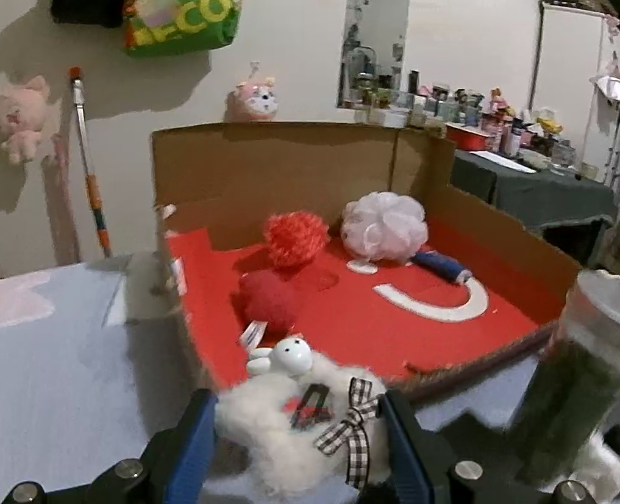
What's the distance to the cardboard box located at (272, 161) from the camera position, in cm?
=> 39 cm
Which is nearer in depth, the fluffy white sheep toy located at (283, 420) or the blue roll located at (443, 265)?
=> The fluffy white sheep toy
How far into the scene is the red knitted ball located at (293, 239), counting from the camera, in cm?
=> 34 cm
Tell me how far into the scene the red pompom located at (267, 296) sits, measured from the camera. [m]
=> 0.28 m
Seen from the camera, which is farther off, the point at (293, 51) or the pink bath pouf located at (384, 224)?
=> The point at (293, 51)
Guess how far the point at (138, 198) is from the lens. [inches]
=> 45 in
